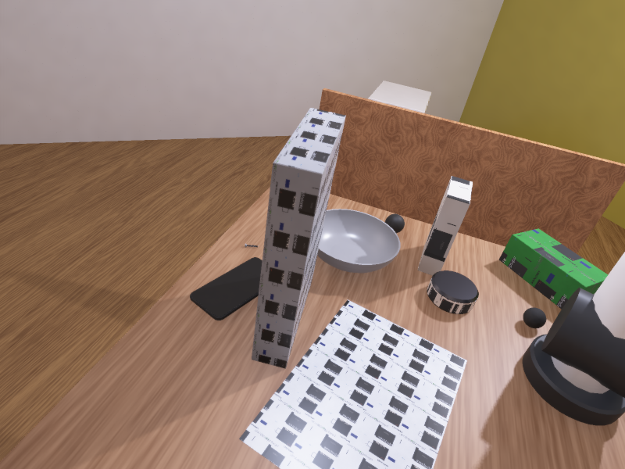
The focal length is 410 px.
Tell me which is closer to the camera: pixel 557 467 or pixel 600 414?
pixel 557 467

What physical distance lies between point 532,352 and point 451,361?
12.4cm

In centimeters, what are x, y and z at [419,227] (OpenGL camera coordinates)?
(24.8, 1.5, -93.8)

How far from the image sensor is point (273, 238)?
449mm

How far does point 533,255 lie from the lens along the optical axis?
0.81 m

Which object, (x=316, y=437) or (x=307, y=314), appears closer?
(x=316, y=437)

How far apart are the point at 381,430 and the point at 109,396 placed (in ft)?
1.11

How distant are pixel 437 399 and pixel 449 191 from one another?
35.4 cm

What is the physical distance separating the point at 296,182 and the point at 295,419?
0.989 feet

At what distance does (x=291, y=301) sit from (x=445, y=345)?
0.985ft

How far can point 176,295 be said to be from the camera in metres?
0.65

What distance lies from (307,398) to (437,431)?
17.3 centimetres

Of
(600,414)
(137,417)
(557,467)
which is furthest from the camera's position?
(600,414)

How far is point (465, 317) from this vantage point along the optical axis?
71.2 centimetres

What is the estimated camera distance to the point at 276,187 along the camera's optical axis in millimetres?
414

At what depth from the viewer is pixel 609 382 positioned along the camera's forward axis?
1.769 ft

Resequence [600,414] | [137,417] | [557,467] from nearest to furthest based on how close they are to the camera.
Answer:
[137,417]
[557,467]
[600,414]

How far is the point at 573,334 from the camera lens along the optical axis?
21.47 inches

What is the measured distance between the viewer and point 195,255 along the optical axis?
213.7cm

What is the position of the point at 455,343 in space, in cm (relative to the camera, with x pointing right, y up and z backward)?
(23.2, -17.6, -65.8)

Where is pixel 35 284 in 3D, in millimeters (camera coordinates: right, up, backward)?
(-1234, -221, -1812)

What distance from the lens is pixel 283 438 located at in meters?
0.49
